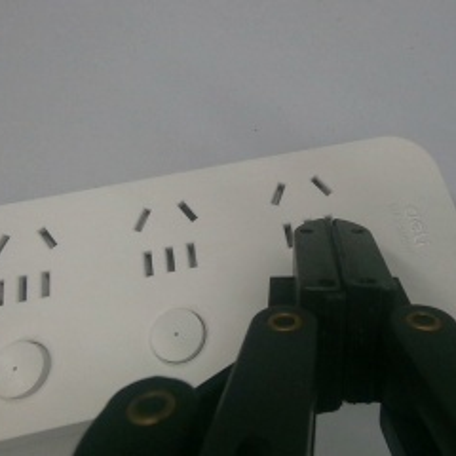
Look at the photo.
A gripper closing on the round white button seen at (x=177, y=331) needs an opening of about 1.4 cm.
